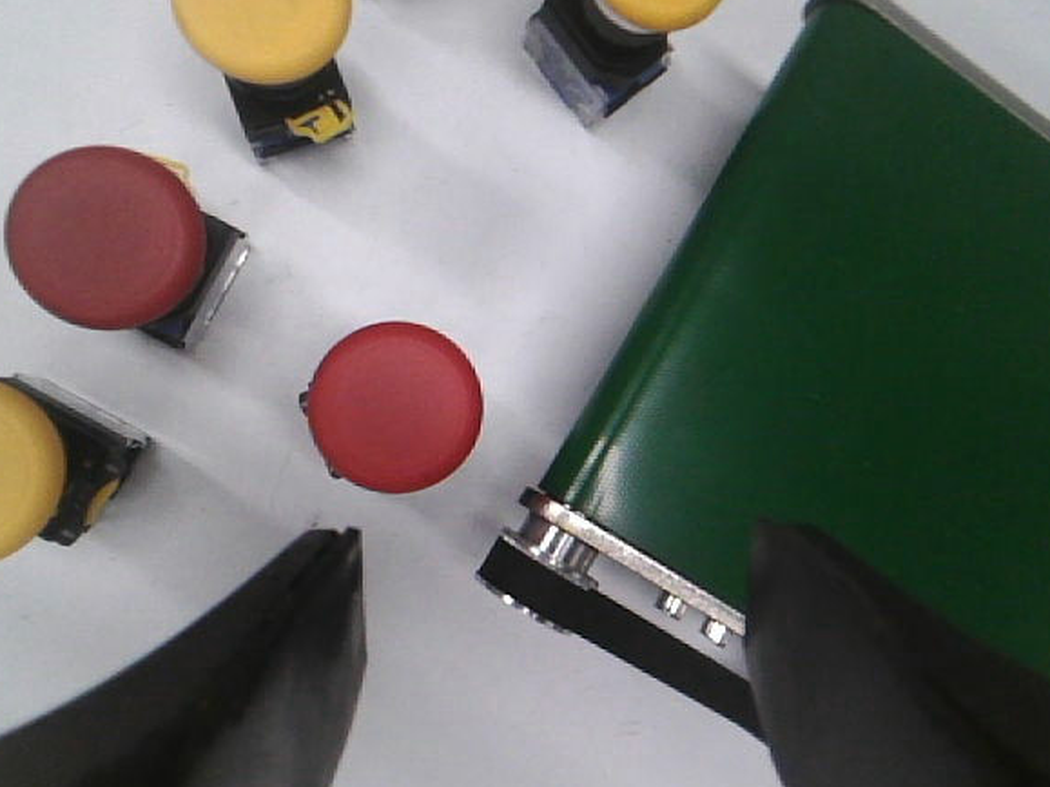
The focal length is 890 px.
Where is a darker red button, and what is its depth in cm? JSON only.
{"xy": [106, 234], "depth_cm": 18.5}
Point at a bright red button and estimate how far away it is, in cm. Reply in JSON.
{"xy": [396, 403], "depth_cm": 19.6}
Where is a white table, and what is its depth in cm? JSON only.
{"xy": [499, 185], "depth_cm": 28.0}
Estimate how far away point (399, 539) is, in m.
0.269
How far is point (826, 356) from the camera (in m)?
0.225
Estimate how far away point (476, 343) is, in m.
0.276
